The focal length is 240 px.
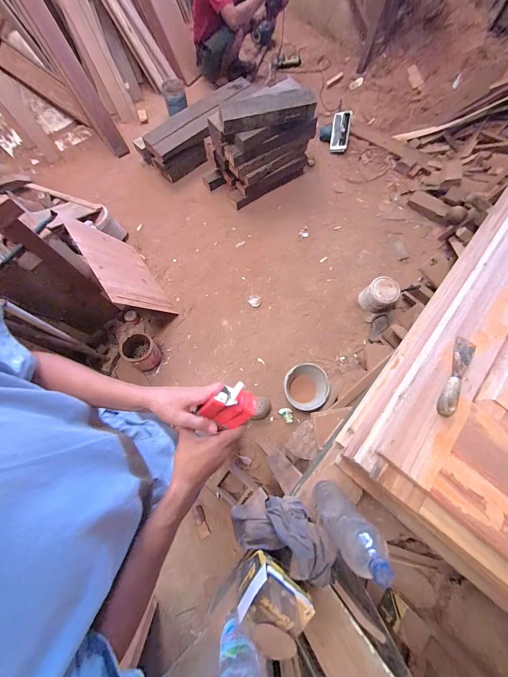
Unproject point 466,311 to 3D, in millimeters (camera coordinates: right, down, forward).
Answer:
(493, -62, 561)

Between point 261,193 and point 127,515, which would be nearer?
point 127,515

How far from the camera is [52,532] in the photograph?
21.4cm

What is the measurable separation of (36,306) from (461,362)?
61.23 inches

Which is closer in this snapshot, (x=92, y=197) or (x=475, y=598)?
(x=475, y=598)

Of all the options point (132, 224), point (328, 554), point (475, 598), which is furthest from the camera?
point (132, 224)

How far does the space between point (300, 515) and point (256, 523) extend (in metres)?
0.117

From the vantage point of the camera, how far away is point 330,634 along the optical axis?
2.253 ft

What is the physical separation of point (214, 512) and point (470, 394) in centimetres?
135.5

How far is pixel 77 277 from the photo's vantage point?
1146 millimetres

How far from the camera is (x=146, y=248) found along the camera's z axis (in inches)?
71.40

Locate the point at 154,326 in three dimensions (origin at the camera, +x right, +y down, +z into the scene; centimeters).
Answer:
(-65.0, -7.8, 158.6)

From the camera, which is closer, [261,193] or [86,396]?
[86,396]

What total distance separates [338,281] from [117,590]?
1.786 m

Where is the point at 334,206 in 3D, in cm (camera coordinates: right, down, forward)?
(64.8, -105.9, 194.5)

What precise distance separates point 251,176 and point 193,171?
482mm

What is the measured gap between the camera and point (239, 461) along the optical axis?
1365 millimetres

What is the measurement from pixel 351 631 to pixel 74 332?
1636 mm

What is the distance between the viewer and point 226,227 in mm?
1836

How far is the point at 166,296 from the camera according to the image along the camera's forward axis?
5.377 ft

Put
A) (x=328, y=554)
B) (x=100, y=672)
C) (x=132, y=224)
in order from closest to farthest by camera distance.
(x=100, y=672) < (x=328, y=554) < (x=132, y=224)

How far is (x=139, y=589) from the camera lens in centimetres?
33.5

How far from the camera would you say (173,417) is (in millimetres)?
375
